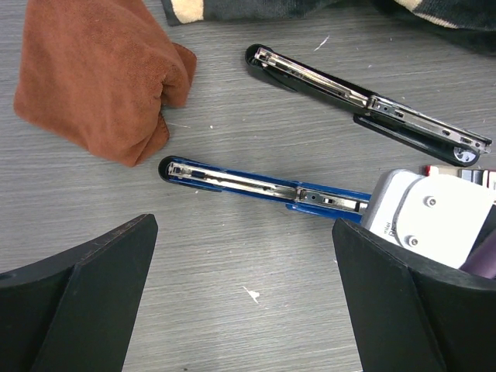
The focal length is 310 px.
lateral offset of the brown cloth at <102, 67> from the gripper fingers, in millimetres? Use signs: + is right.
-119
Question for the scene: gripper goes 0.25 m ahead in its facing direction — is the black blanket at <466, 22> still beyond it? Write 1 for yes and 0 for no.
0
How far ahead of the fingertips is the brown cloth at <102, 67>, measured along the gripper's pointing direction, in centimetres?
15.3
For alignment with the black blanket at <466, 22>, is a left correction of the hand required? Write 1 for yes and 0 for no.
0
